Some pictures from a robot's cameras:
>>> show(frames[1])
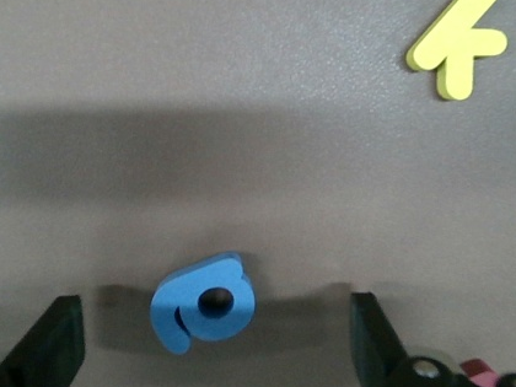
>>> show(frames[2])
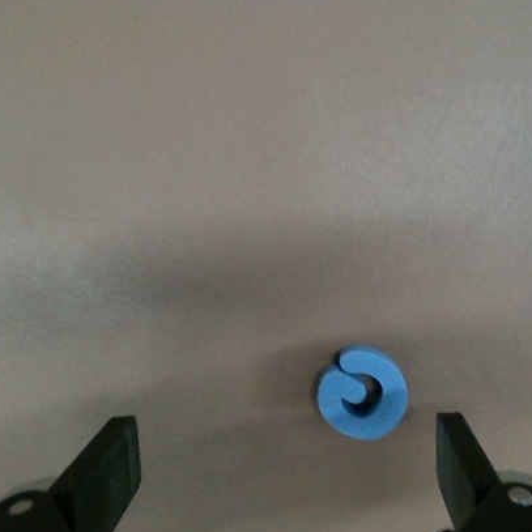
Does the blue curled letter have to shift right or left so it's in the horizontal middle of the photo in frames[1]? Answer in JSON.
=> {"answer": "right"}
